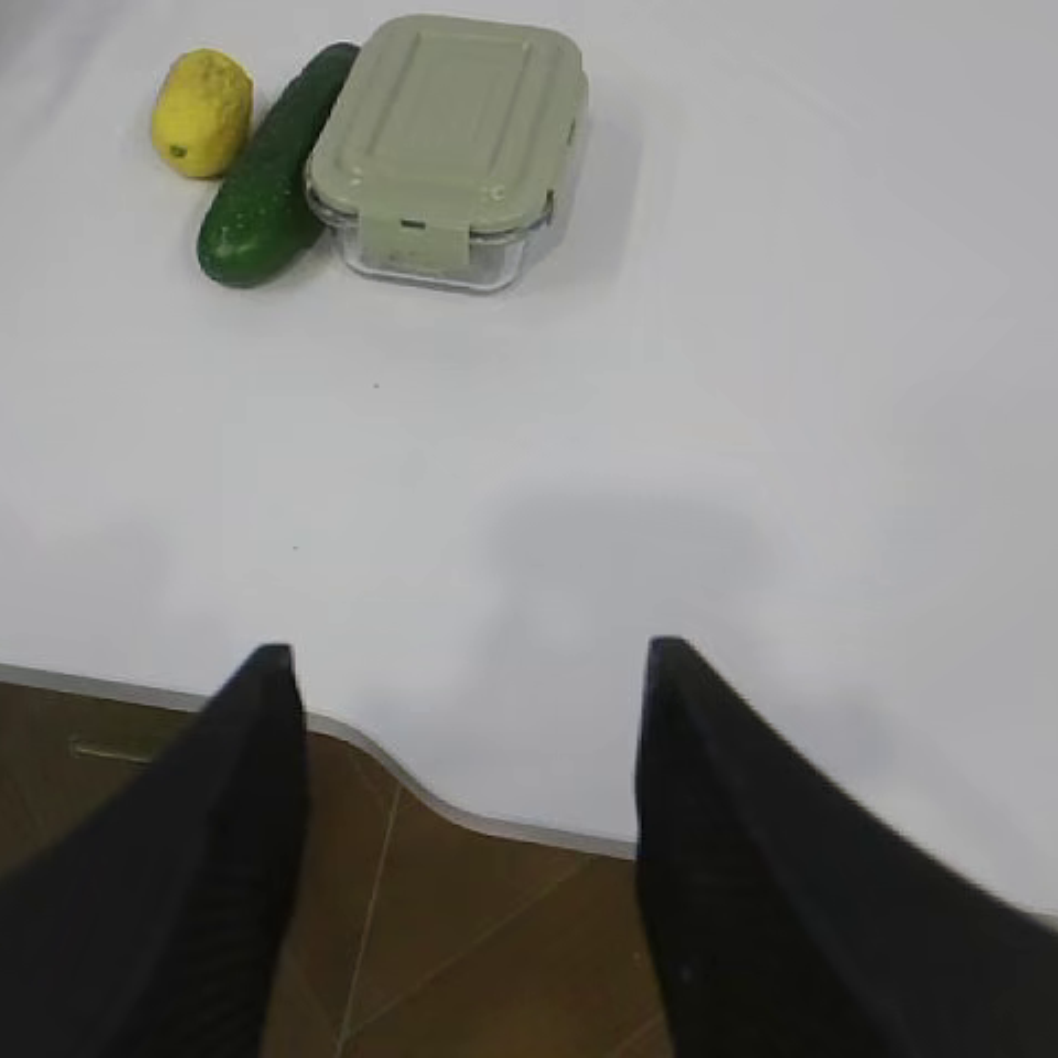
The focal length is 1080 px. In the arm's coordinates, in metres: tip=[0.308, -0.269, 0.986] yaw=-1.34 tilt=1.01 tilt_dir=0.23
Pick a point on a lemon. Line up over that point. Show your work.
Lemon: pixel (199, 111)
Where the gripper would land: (458, 1017)
Error right in the picture ~ -0.114 m
Error up in the picture ~ 0.375 m
Picture right, in the arm's axes = (cos(yaw), sin(yaw)) = (cos(-1.34), sin(-1.34)) = (0.229, -0.973)
Picture up, in the arm's axes = (-sin(yaw), cos(yaw)) = (0.973, 0.229)
Move = error right * picture right + error up * picture up = -0.114 * (0.229, -0.973) + 0.375 * (0.973, 0.229) = (0.339, 0.197) m
New position = tip + move = (0.308, -0.269) + (0.339, 0.197) = (0.647, -0.072) m
Length of the move = sqrt(0.339**2 + 0.197**2) = 0.392 m
Lined up before moving (within 0.02 m)? 0.392 >= 0.02, so no
